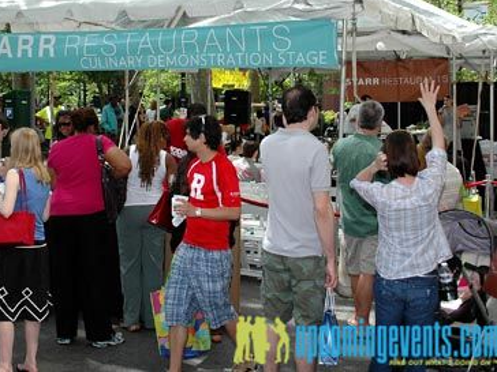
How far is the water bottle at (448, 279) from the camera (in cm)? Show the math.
Opposite edges: (446, 261), (450, 301)
Real span ~ 23.8 cm
Span in pixels = sqrt((450 - 446)**2 + (301 - 261)**2) = 40 px
Focal length ~ 870 px
Depth = focal length * real span / span in pixels = 870 * 23.8 / 40 = 517.6 cm
